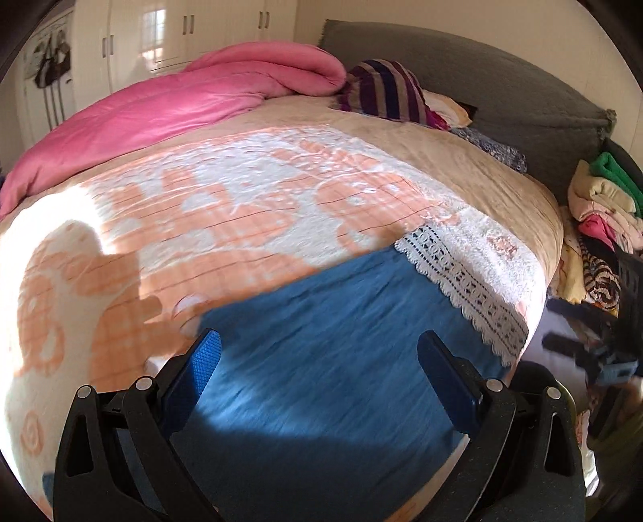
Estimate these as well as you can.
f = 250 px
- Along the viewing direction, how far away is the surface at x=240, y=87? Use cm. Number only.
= 67.8
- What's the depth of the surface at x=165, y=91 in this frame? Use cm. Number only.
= 53.1
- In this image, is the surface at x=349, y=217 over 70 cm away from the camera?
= No
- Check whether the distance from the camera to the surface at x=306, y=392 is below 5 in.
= No
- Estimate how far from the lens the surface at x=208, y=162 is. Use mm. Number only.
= 428
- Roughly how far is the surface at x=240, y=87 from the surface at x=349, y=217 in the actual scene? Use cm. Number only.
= 72.8
